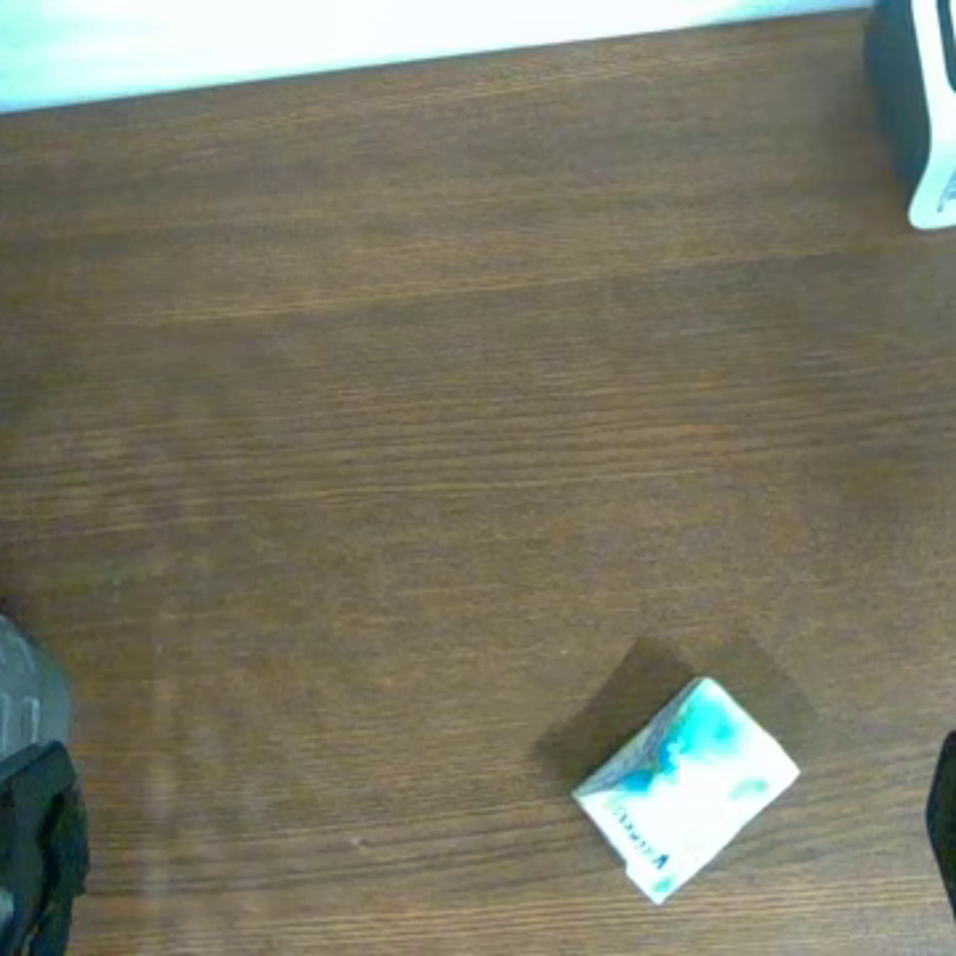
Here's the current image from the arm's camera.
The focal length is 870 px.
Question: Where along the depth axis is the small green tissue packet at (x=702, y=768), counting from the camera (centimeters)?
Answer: Estimated at 33.5 cm.

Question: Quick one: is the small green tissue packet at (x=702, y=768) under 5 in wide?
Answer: Yes.

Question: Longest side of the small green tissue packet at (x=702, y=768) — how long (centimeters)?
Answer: Looks like 7.4 cm.

